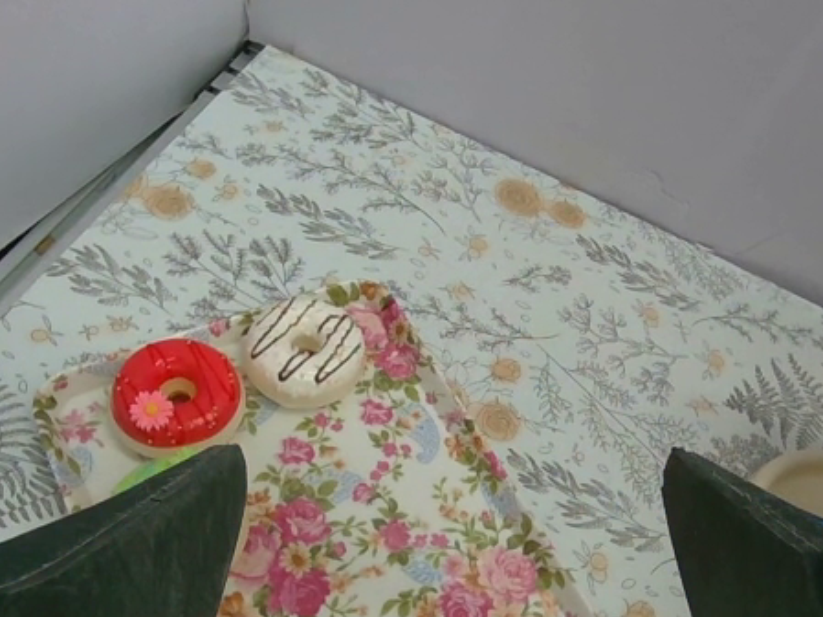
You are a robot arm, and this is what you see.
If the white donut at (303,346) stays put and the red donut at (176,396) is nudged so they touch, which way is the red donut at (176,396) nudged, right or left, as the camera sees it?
right
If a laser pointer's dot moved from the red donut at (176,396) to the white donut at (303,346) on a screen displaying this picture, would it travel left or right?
right
